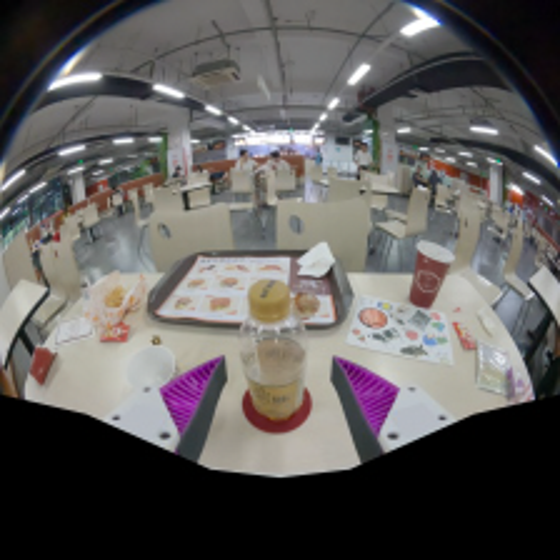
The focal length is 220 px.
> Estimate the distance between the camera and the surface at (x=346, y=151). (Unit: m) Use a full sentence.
The depth of the surface at (x=346, y=151) is 6.6 metres.
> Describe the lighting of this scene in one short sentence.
The indoor space is lit by rows of bright ceiling lights.
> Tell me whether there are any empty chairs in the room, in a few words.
Yes, there are.
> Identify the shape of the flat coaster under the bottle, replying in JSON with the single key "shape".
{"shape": "round"}
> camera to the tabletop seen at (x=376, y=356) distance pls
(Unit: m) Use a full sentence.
The camera sees the tabletop seen at (x=376, y=356) at a depth of 0.3 metres.
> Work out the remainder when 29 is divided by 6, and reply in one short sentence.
The remainder is 5.
